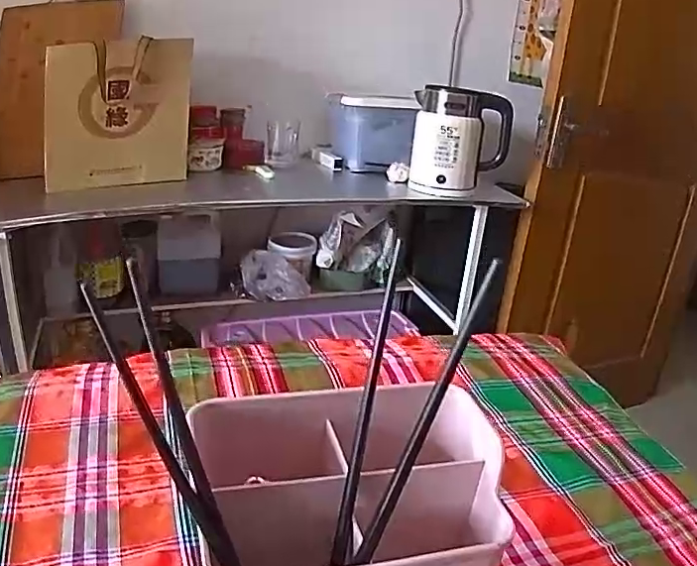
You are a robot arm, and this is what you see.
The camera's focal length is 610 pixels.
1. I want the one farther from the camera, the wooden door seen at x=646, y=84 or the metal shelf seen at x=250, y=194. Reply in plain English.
It's the wooden door.
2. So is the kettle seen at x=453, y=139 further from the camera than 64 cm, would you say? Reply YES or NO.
YES
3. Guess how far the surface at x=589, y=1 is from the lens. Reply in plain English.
Estimated at 123 cm.
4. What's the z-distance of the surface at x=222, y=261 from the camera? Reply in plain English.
Approximately 157 cm.
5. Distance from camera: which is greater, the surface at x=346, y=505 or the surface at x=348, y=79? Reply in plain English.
the surface at x=348, y=79
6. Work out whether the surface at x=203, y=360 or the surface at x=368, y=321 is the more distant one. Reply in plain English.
The surface at x=368, y=321 is deeper.
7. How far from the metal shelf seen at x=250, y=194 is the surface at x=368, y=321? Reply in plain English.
About 54 cm, straight-line.
